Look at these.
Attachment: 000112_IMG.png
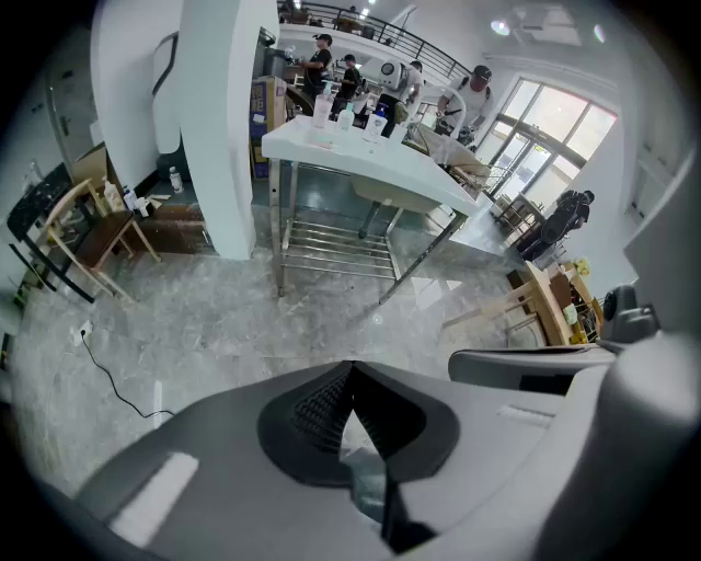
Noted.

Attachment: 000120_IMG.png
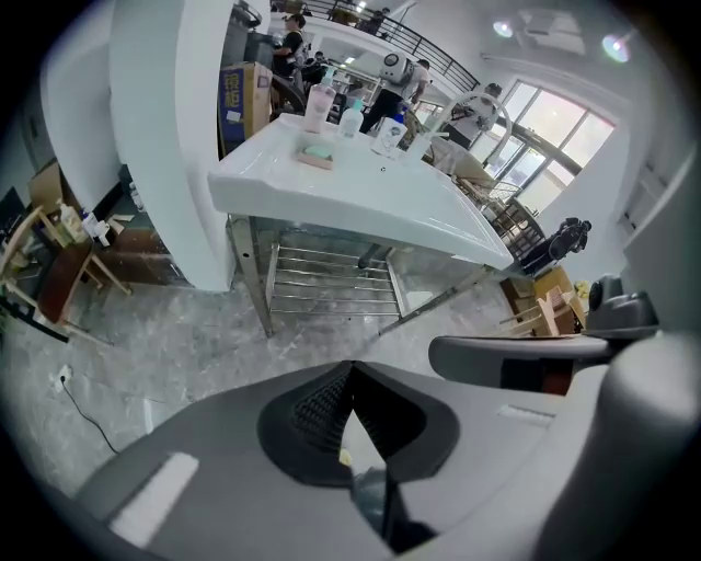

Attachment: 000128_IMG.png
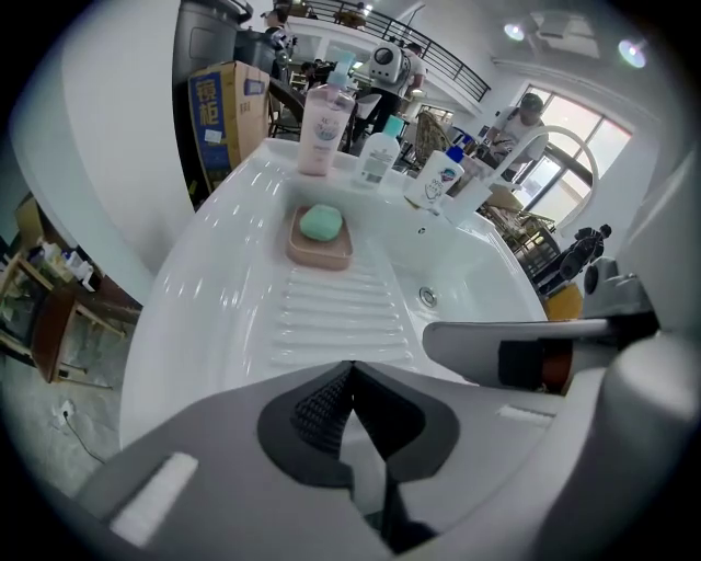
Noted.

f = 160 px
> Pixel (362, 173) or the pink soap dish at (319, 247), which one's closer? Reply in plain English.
Comparing how far the pink soap dish at (319, 247) and pixel (362, 173) are from the camera, the nearer is the pink soap dish at (319, 247).
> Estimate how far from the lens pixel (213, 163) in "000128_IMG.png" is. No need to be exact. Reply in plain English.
The camera depth at pixel (213, 163) in "000128_IMG.png" is 45 centimetres.
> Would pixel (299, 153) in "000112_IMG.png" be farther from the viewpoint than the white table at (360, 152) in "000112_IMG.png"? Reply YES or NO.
NO
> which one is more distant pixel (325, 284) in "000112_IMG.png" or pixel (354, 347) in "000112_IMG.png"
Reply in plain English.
Of pixel (325, 284) in "000112_IMG.png" and pixel (354, 347) in "000112_IMG.png", the more distant from the viewpoint is pixel (325, 284) in "000112_IMG.png".
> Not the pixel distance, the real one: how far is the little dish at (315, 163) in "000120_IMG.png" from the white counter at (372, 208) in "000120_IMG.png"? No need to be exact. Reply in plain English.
The segment joining the little dish at (315, 163) in "000120_IMG.png" and the white counter at (372, 208) in "000120_IMG.png" has a length of 25 centimetres.
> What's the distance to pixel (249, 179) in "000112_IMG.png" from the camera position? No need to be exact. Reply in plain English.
The distance between the lens and pixel (249, 179) in "000112_IMG.png" is 78 centimetres.
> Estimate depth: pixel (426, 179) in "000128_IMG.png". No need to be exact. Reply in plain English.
Measured from the camera, pixel (426, 179) in "000128_IMG.png" is 28 centimetres away.
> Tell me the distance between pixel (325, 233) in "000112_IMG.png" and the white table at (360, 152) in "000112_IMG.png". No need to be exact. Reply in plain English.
Taking depth into account, pixel (325, 233) in "000112_IMG.png" and the white table at (360, 152) in "000112_IMG.png" are 62 centimetres apart.
